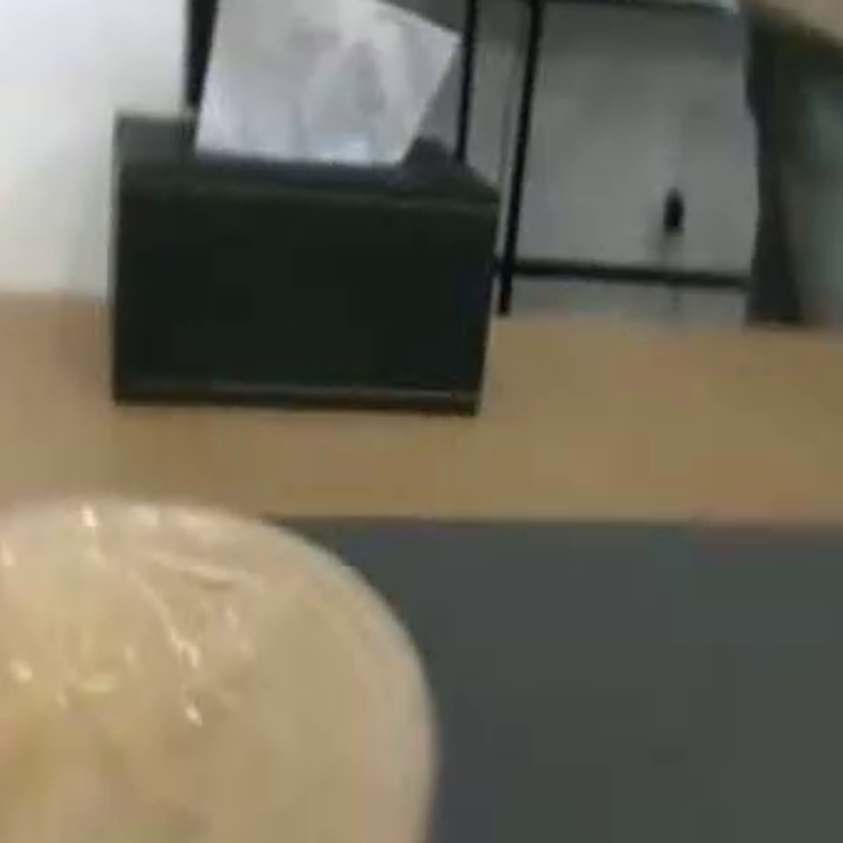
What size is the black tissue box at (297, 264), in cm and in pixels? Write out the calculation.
Actual size ~ 19.8 cm
Edges: (114, 258), (492, 271)
Size in pixels = sqrt((492 - 114)**2 + (271 - 258)**2) = 378 px
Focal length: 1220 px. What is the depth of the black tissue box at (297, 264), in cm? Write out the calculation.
Depth = focal length * actual size / size in pixels = 1220 * 19.8 / 378 = 63.9 cm
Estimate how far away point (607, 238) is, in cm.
299.6
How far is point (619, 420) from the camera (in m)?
0.688
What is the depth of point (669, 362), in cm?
78.3
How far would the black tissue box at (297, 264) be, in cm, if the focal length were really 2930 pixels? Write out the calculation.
Depth = focal length * actual size / size in pixels = 2930 * 19.8 / 378 = 153.5 cm
